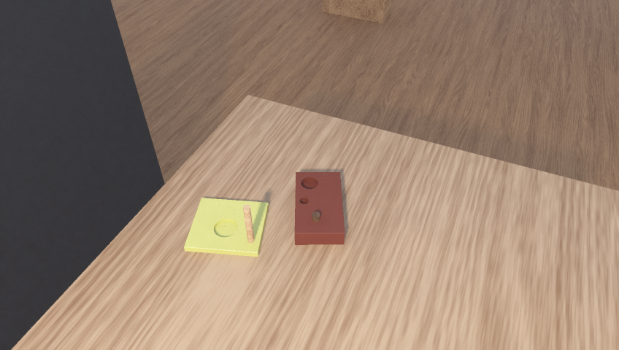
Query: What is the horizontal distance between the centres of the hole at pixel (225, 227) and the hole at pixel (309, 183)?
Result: 5.2 inches
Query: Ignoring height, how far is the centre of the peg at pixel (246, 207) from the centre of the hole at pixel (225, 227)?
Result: 1.6 inches
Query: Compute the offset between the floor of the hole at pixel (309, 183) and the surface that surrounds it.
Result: 0.4 inches
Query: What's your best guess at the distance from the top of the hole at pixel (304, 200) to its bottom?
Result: 0.3 inches
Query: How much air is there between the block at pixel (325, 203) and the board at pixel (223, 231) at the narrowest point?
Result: 1.5 inches
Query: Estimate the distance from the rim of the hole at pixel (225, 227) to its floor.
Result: 0.2 inches
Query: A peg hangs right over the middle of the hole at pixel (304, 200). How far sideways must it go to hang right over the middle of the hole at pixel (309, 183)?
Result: 1.4 inches
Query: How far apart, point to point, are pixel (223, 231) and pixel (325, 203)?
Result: 5.6 inches
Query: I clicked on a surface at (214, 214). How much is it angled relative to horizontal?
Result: 0 deg
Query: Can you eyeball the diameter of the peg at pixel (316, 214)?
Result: 0.4 inches
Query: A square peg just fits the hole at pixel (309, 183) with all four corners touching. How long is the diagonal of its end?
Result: 0.9 inches
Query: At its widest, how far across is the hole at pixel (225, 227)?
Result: 1.2 inches
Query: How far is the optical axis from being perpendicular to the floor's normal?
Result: 44 deg
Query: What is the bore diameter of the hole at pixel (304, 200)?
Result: 0.5 inches
